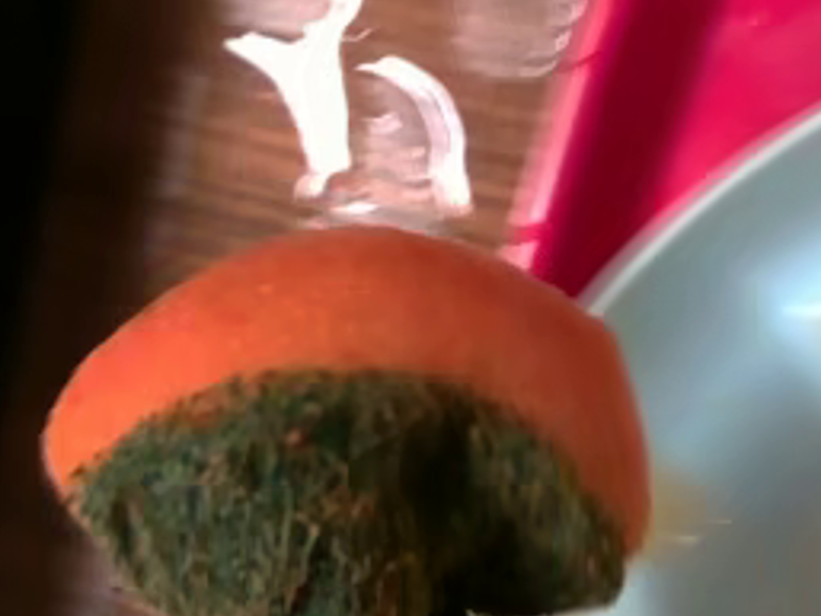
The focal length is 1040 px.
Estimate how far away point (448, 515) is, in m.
0.074
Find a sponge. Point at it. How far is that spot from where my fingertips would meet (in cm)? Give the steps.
Where the fingertips would meet: pixel (340, 612), depth ≈ 9.5 cm
Sponge: pixel (343, 451), depth ≈ 7.0 cm
Forward = object depth - fingertip depth = 7.0 - 9.5 = -2.5 cm
Right of the fingertips ≈ 0.0 cm
Down from the fingertips ≈ -2.0 cm
Straight-line distance = √(forward² + right² + down²) = √((-2.5)² + 0.0² + (-2.0)²) = 3.2 cm
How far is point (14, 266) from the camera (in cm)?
18.5
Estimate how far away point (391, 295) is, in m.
0.076
